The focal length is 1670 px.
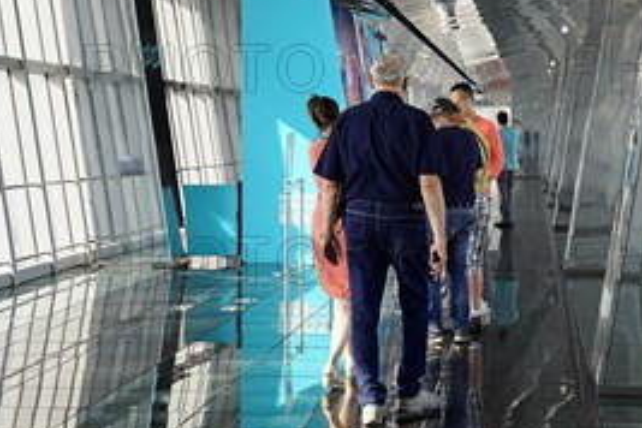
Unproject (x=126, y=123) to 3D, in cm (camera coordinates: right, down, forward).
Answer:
(-285, -132, 2446)

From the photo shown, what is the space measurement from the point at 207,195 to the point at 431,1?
9508mm

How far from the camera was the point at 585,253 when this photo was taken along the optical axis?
18152 mm

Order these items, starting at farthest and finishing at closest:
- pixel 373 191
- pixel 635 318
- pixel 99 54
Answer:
pixel 99 54
pixel 635 318
pixel 373 191

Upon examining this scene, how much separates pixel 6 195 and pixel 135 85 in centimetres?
565

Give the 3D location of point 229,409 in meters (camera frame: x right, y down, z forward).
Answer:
(-0.47, 1.00, 8.61)

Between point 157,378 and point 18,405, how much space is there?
1164mm

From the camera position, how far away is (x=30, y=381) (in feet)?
32.5

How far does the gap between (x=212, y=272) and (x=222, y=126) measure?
13294mm

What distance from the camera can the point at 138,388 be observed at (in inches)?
374

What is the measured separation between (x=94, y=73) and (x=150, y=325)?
1094 cm

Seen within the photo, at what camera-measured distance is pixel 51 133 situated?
21.9 m

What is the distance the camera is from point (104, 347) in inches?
457

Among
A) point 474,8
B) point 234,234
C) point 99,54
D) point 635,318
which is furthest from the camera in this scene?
point 474,8

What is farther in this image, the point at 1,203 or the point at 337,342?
the point at 1,203

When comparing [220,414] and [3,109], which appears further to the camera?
[3,109]

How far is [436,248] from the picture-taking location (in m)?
8.23

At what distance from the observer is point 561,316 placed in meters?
13.2

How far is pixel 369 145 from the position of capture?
8.13 m

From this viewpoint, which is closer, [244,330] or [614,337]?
[614,337]

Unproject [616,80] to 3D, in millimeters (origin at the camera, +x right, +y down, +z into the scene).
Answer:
(3325, -1500, 18781)

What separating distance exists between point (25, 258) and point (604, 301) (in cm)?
1240

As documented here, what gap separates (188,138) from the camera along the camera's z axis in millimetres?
29000
